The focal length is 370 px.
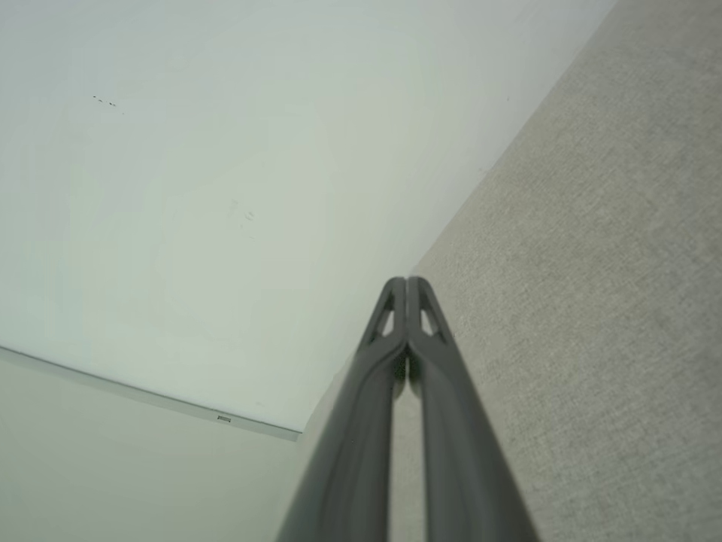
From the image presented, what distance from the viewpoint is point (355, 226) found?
0.657m

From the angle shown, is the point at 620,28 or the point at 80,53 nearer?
the point at 620,28

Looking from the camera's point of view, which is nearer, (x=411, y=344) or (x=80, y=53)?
(x=411, y=344)

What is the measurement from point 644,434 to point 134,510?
1.073 metres

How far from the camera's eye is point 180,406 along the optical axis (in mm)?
1041

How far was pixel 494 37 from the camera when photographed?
0.458 metres

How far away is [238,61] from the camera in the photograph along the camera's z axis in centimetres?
52.0

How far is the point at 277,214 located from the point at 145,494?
2.452ft

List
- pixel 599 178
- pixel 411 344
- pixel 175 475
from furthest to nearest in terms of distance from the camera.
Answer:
pixel 175 475 → pixel 599 178 → pixel 411 344

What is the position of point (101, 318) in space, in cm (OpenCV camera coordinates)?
(-57.8, 10.5, 87.5)

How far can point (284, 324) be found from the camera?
2.723 ft

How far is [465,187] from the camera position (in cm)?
58.6

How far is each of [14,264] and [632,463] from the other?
1046 millimetres

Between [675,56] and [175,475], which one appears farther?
[175,475]

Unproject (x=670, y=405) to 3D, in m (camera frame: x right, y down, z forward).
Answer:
(0.123, 0.054, 0.131)

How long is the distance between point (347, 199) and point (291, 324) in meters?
0.341

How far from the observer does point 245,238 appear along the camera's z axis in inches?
27.54

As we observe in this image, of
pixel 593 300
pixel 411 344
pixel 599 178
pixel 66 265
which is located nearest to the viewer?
pixel 411 344

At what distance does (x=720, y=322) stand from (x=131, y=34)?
0.688 meters

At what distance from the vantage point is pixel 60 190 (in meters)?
0.678

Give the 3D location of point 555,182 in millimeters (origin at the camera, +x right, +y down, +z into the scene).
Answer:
(144, -66, 257)

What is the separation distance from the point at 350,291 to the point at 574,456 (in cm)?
60.1

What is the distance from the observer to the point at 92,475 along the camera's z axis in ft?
2.871
